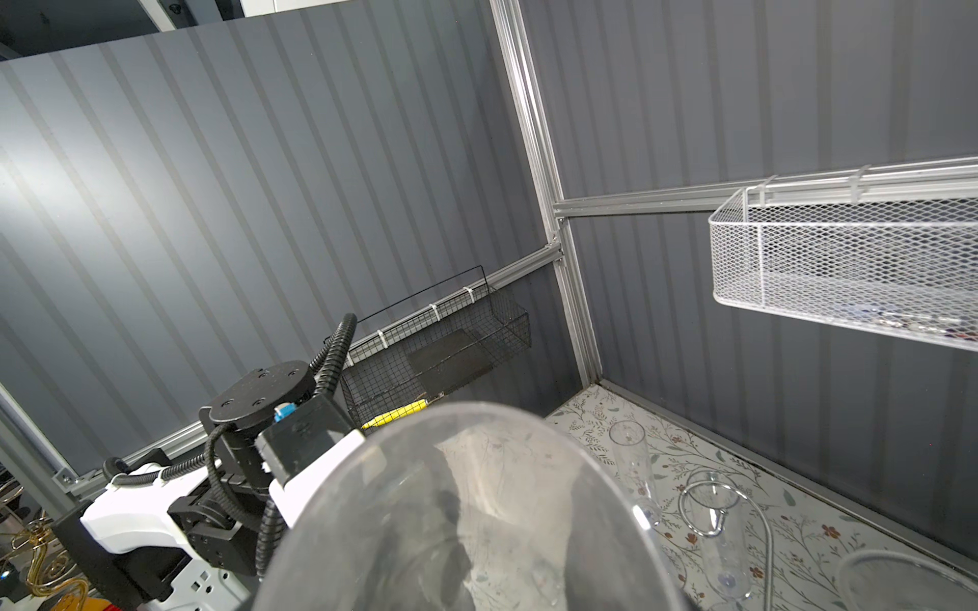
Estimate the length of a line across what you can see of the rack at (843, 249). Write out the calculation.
Real size ≈ 16.4 cm
Edges: (843, 172), (843, 326)
Apparent size = 326 - 172 = 154 px
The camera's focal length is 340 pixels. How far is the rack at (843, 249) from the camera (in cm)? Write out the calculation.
Depth = focal length × real size / apparent size = 340 × 16.4 / 154 = 36.2 cm
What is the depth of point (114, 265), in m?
0.53
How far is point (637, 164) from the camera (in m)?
0.63
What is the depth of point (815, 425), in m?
0.54
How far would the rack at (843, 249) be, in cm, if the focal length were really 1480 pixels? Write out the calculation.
Depth = focal length × real size / apparent size = 1480 × 16.4 / 154 = 157.6 cm
